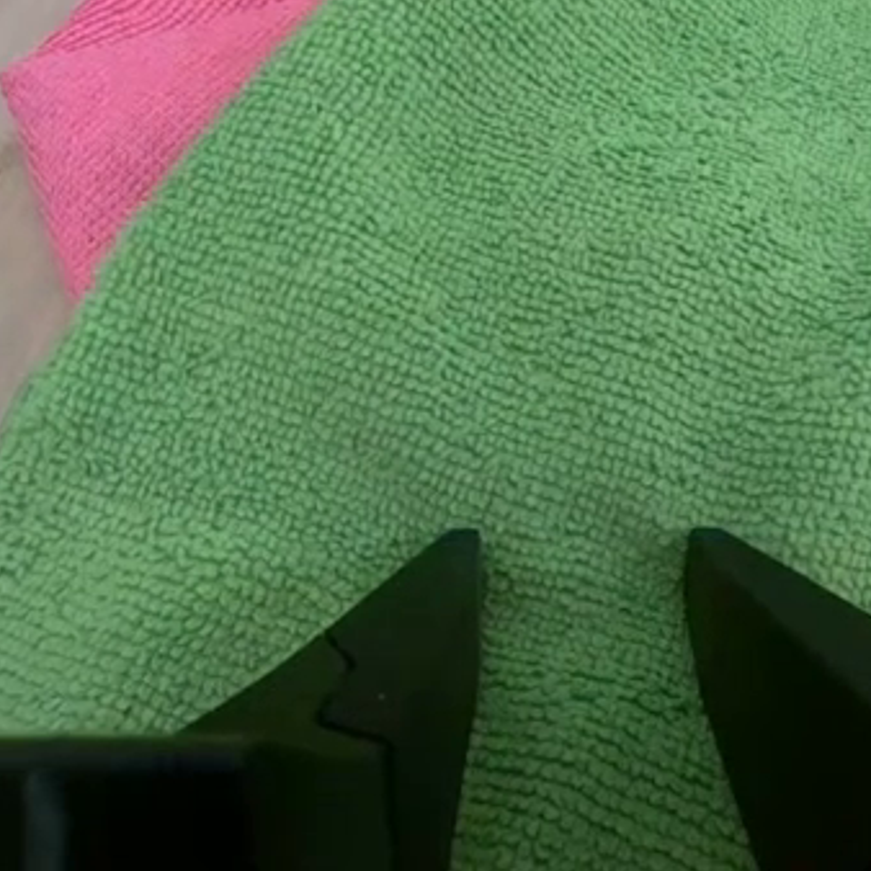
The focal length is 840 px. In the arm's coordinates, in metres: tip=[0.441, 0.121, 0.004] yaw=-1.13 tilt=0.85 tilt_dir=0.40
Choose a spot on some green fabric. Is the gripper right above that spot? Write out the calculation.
Green fabric: at (813, 248)
Spot straight below the gripper: (596, 560)
Error right in the image ≈ 0.033 m
Error up in the image ≈ 0.046 m
Image right, in the arm's axes = (cos(yaw), sin(yaw)) = (cos(-1.13), sin(-1.13)) = (0.427, -0.904)
Image up, in the arm's axes = (-sin(yaw), cos(yaw)) = (0.904, 0.427)
Move = error right * image right + error up * image up = 0.033 * (0.427, -0.904) + 0.046 * (0.904, 0.427) = (0.056, -0.010) m
New position = tip + move = (0.441, 0.121) + (0.056, -0.010) = (0.497, 0.111) m
Length of the move = sqrt(0.056^2 + (-0.010)^2) = 0.057 m
Lined up (within 0.02 m)? 0.057 >= 0.02, so no
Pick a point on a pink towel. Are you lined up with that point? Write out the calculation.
Pink towel: at (124, 86)
Spot straight below the gripper: (596, 560)
Error right in the image ≈ -0.078 m
Error up in the image ≈ 0.081 m
Image right, in the arm's axes = (cos(yaw), sin(yaw)) = (cos(-1.13), sin(-1.13)) = (0.427, -0.904)
Image up, in the arm's axes = (-sin(yaw), cos(yaw)) = (0.904, 0.427)
Move = error right * image right + error up * image up = -0.078 * (0.427, -0.904) + 0.081 * (0.904, 0.427) = (0.040, 0.105) m
New position = tip + move = (0.441, 0.121) + (0.040, 0.105) = (0.481, 0.226) m
Length of the move = sqrt(0.040^2 + 0.105^2) = 0.112 m
Lined up (within 0.02 m)? 0.112 >= 0.02, so no
